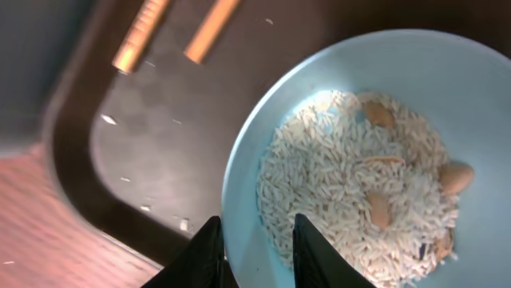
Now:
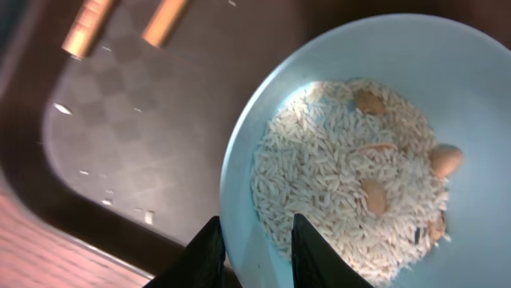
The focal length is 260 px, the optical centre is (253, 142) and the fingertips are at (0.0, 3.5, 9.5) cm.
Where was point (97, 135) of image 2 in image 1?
[139, 144]
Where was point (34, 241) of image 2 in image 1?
[79, 241]
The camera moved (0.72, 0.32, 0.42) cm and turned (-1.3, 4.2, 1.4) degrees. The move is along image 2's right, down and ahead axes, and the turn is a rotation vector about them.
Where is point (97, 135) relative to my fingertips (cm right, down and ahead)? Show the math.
Same point in image 1: (139, 144)
Lens distortion: small, but there's too little parallax to triangulate reliably
Depth by eye ≈ 12.6 cm
Right of the camera = (x − centre x) × depth ÷ focal length = (97 − 253) × 12.6 ÷ 260 = -7.6 cm
Down from the camera = (y − centre y) × depth ÷ focal length = (135 − 142) × 12.6 ÷ 260 = -0.3 cm
From the fingertips = (right, down, depth) − fingertips = (-7.6, -0.3, 12.6) − (0.0, 3.5, 9.5) = (-7.6, -3.8, 3.1) cm
Is that point where the fingertips would close? no
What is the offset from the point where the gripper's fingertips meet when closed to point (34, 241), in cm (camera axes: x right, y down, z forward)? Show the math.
Same point in image 1: (79, 241)
Lens distortion: small
Corrected for the turn = (79, 241) rotated by (1.3, -4.2, -1.4) degrees = (54, 244)
Parallax in x = 54 − 34 = 20 px
Pixels from centre = 54 − 253 = -199 px
Depth = (focal length × move right − pixels from centre × move ahead) ÷ parallax = (260 × 0.72 − (-199) × 0.42) ÷ 20 = (187.2 − (-83.58)) ÷ 20 = 270.78 ÷ 20 = 13.5 cm
Right of the camera = (x − centre x) × depth ÷ focal length = (34 − 253) × 13.5 ÷ 260 = -11.4 cm
Down from the camera = (y − centre y) × depth ÷ focal length = (241 − 142) × 13.5 ÷ 260 = 5.1 cm
From the fingertips = (right, down, depth) − fingertips = (-11.4, 5.1, 13.5) − (0.0, 3.5, 9.5) = (-11.4, 1.6, 4.0) cm
Is that point where the fingertips would close? no
